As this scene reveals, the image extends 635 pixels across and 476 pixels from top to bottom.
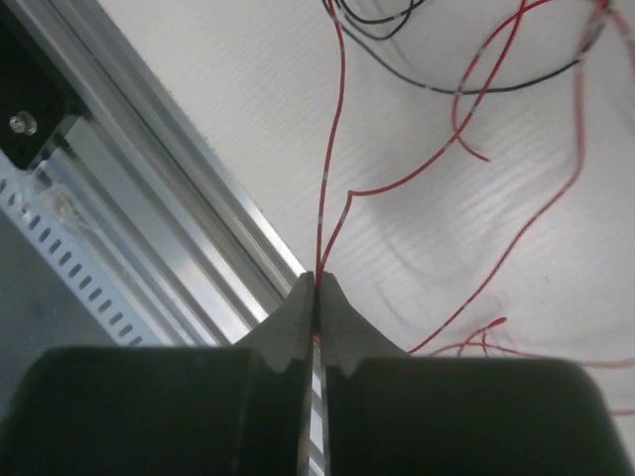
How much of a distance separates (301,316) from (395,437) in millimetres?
72

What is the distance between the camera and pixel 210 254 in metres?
0.243

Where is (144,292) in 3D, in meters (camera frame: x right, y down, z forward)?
(-0.122, 0.039, 0.268)

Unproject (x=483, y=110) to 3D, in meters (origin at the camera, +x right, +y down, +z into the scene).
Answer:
(0.077, -0.059, 0.178)

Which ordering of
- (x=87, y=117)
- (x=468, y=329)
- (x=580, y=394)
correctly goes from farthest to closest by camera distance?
1. (x=87, y=117)
2. (x=468, y=329)
3. (x=580, y=394)

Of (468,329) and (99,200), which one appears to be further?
(99,200)

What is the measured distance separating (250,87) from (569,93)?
0.151m

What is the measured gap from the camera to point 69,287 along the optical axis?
288 millimetres

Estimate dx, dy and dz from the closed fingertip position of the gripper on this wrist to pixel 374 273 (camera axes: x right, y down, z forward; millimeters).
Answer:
(33, 3, 69)

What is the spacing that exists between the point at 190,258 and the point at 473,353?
7.15 inches

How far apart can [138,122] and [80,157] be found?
5.2 cm

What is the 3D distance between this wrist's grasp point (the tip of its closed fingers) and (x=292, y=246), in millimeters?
80

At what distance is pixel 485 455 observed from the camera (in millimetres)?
28

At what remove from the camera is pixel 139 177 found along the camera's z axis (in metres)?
0.241

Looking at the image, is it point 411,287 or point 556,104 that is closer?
point 556,104

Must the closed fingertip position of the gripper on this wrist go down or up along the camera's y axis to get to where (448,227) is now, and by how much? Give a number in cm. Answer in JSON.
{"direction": "up", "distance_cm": 2.2}

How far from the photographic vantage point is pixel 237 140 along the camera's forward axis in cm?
21.5

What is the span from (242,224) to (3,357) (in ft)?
0.930

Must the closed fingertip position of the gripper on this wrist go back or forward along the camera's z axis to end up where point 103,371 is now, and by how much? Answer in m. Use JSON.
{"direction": "back", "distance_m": 0.117}

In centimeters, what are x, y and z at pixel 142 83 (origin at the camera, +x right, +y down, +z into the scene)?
(-10.1, -8.8, 22.0)

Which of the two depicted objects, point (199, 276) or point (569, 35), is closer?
point (569, 35)

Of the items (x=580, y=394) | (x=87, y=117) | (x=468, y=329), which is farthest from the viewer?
(x=87, y=117)

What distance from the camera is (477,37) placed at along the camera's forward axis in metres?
0.170

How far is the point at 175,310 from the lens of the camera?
265 millimetres

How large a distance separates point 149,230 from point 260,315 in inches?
3.61

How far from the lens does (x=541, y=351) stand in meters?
0.207

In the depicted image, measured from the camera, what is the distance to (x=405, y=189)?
0.653ft
